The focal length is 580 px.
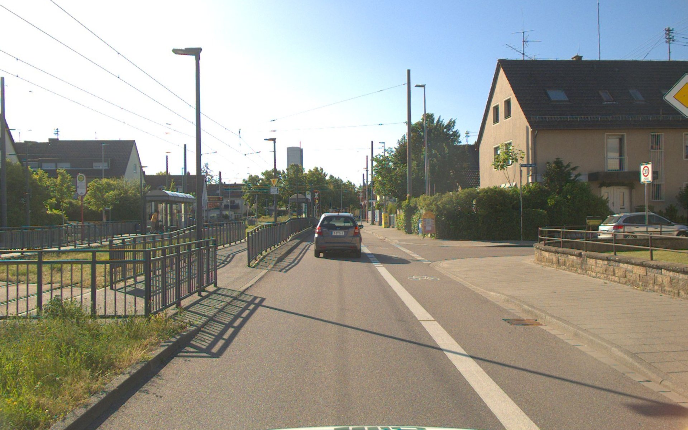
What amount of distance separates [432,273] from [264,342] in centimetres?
887

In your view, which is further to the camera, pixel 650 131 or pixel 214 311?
pixel 650 131

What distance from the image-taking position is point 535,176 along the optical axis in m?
32.6

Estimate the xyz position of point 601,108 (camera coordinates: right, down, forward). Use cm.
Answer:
(1476, -575, 3387)

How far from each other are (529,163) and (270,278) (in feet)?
64.2

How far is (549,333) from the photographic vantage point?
771 cm

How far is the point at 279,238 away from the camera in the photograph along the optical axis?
25.2 m

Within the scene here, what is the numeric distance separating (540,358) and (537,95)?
30787 millimetres

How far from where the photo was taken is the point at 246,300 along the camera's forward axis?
10259 millimetres

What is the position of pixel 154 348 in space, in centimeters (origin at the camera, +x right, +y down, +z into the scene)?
(-206, 138, 614)

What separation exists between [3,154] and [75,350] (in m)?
52.0

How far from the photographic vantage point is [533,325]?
8.20 metres

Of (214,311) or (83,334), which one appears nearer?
(83,334)

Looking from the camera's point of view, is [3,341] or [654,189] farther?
[654,189]

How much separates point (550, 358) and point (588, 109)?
3067 centimetres

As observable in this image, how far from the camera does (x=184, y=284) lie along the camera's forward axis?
9.30 metres

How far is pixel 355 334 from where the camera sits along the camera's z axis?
739 cm

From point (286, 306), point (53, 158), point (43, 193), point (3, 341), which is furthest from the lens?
point (53, 158)

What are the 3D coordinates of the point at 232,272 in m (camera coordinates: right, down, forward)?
(-3.05, 1.52, 15.08)

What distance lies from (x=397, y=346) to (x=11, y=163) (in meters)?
44.6

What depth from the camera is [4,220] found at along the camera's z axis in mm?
40416

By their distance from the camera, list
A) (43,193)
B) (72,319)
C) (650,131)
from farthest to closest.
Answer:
(43,193) → (650,131) → (72,319)

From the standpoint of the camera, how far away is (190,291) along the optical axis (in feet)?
31.6
